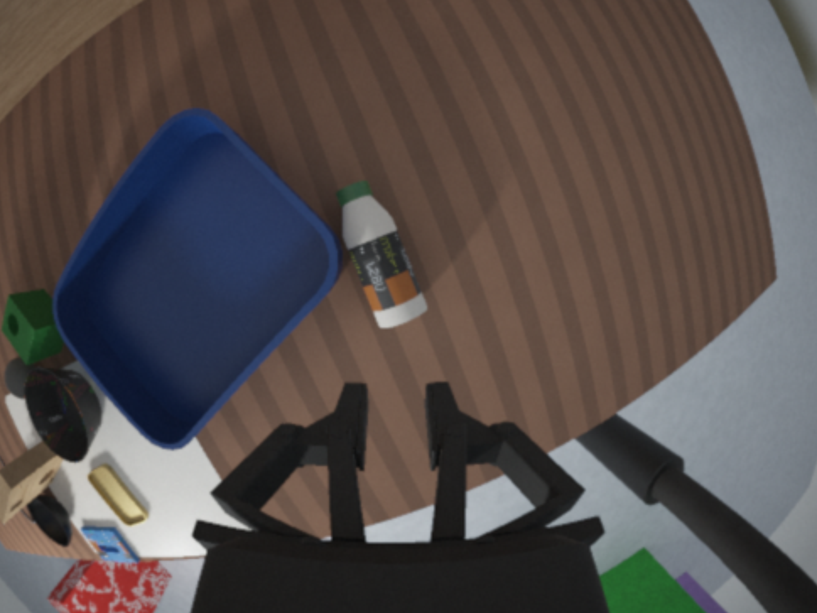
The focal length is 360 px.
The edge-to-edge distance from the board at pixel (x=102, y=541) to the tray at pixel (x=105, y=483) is 4.3 cm.
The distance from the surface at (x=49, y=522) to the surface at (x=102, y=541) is 13.1 cm.
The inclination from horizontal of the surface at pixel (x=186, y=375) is 0 degrees.
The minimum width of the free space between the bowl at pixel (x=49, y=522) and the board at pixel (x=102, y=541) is 1.5 cm.
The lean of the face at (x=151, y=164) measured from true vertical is 1 degree.
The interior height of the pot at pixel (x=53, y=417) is 4.8 cm.
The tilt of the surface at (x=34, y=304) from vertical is 0 degrees.
